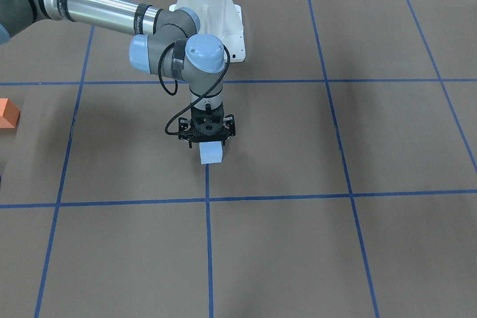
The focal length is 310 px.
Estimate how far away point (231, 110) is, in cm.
95.8
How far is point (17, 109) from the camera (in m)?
0.910
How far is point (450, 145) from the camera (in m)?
0.938
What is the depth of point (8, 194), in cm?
81.5
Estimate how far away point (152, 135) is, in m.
0.910
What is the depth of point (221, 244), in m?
0.784
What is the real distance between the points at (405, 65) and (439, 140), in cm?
29.8
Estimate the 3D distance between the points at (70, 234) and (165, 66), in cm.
49.5
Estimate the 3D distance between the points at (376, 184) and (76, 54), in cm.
103.3
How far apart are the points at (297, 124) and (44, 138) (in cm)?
75.3
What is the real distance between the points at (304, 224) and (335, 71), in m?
0.547
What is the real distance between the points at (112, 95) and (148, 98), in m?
0.113
